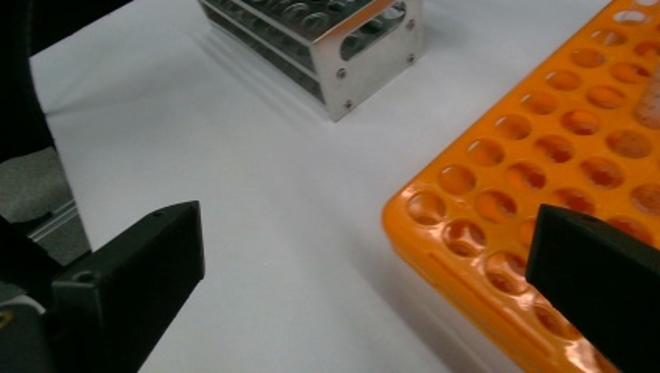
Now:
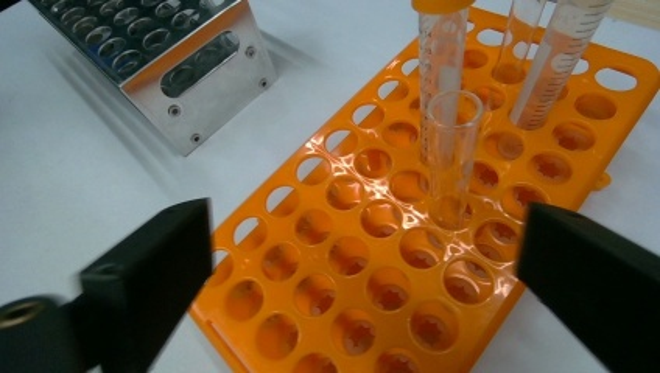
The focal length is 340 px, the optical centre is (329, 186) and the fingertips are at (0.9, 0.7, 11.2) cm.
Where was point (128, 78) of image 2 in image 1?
[321, 35]
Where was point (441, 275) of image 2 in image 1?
out of view
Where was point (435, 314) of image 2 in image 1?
out of view
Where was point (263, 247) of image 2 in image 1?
[477, 190]
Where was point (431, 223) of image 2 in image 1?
out of view
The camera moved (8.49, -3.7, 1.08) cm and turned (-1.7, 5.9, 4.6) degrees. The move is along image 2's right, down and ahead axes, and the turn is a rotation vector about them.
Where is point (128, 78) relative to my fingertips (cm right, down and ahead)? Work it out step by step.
Match in image 1: (321, 35)
Lens distortion: small
Without the rotation = (321, 35) rotated by (1.7, -5.9, -4.6) degrees = (273, 24)
Parallax in x = 273 - 128 = 145 px
Pixels from centre = 273 - 329 = -56 px
Depth = (focal length × move right - pixels from centre × move ahead) / parallax = (340 × 8.49 - (-56) × 1.08) / 145 = (2886.6 - (-60.48)) / 145 = 2947.08 / 145 = 20.3 cm
Right of the camera ≈ -12.2 cm
Down from the camera ≈ -6.5 cm
Offset = (right, down, depth) - fingertips = (-12.2, -6.5, 20.3) - (0.9, 0.7, 11.2) = (-13.1, -7.2, 9.1) cm
Between the fingers? no
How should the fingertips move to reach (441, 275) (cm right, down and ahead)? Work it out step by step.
Match in image 1: out of view, so can't triangulate
Estimated depth ≈ 14.0 cm
Right of the camera = (x - centre x) × depth / focal length = (441 - 329) × 14.0 / 340 = 4.6 cm
Down from the camera = (y - centre y) × depth / focal length = (275 - 186) × 14.0 / 340 = 3.7 cm
Offset = (right, down, depth) - fingertips = (4.6, 3.7, 14.0) - (0.9, 0.7, 11.2) = (3.7, 3.0, 2.8) cm
Between the fingers? no
